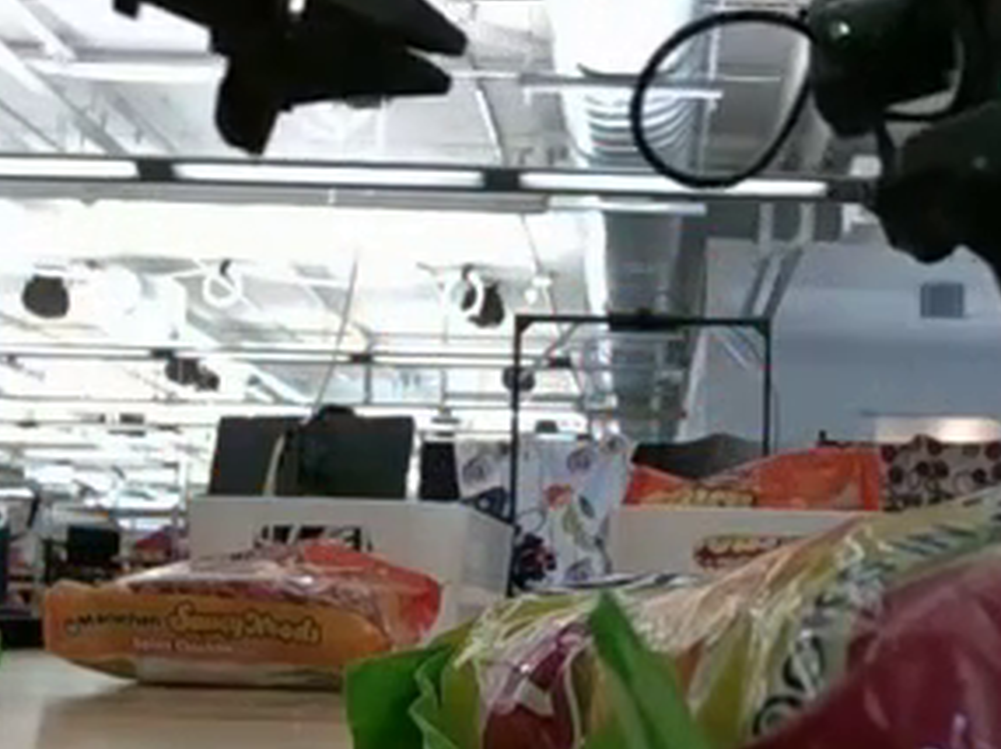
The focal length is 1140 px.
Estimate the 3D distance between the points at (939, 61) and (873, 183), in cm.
6.8
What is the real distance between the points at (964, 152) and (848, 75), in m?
0.127
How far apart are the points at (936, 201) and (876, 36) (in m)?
0.107
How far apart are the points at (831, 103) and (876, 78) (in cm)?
2.6
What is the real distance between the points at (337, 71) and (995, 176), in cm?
30.6
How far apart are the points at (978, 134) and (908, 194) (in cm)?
3.8
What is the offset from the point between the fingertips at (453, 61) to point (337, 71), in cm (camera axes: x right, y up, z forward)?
-5.3, -0.8, -0.8
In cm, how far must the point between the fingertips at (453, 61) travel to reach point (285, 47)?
7.8
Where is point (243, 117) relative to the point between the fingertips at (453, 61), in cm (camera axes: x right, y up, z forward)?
-10.4, -2.3, 1.1
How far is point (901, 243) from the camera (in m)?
0.566
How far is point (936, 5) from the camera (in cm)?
54.3
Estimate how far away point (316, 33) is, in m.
0.540
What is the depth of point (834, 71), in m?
0.557
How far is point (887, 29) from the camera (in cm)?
54.2
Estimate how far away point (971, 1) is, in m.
0.538
